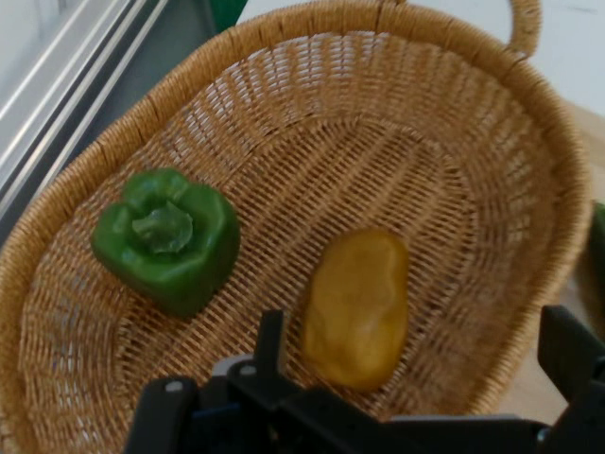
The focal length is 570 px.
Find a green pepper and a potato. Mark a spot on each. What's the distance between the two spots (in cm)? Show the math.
Green pepper: at (169, 237), depth ≈ 30.9 cm
Potato: at (358, 308), depth ≈ 29.6 cm
Difference in the image plane ≈ 10.7 cm
Depth difference = 30.9 − 29.6 = 1.3 cm
Total distance = √(difference in the image plane² + depth difference²) = √(10.7² + 1.3²) = 10.8 cm
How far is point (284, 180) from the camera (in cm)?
40.3
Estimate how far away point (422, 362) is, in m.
0.332
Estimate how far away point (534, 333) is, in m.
0.268
